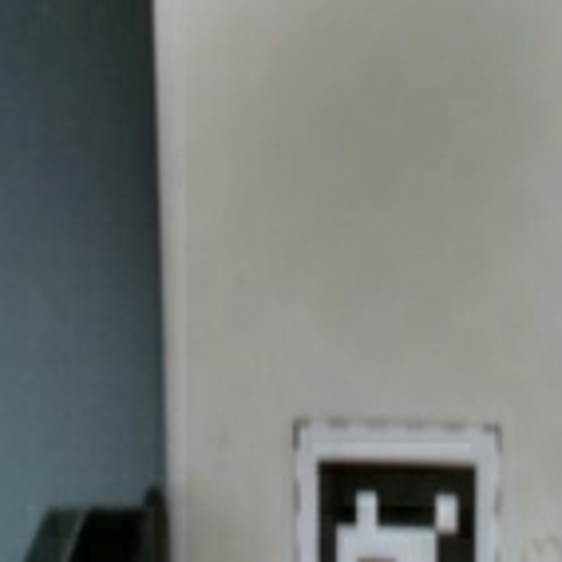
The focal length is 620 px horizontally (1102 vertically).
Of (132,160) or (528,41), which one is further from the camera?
(132,160)

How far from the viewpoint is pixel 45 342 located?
12.6cm

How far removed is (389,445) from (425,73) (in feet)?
0.12

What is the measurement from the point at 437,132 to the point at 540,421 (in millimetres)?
32

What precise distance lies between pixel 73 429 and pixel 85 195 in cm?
2.6

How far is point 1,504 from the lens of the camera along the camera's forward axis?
132 mm

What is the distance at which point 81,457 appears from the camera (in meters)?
0.13

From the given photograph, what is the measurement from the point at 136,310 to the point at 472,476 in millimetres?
64

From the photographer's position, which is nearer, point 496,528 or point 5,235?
point 496,528

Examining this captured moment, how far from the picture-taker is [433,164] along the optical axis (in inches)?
3.89

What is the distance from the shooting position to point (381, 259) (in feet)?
0.33

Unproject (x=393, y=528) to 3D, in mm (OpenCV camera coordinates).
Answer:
(19, 23, 106)

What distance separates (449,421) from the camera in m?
0.10

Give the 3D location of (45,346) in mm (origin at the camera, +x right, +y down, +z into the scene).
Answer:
(-45, 7, 126)

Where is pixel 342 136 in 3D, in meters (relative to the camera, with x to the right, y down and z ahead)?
(0.010, -0.013, 0.100)

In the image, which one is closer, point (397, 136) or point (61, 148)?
point (397, 136)

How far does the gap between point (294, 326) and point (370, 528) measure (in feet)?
0.08

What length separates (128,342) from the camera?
0.407 ft

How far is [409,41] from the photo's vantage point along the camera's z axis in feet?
0.32

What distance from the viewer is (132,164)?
0.12 meters
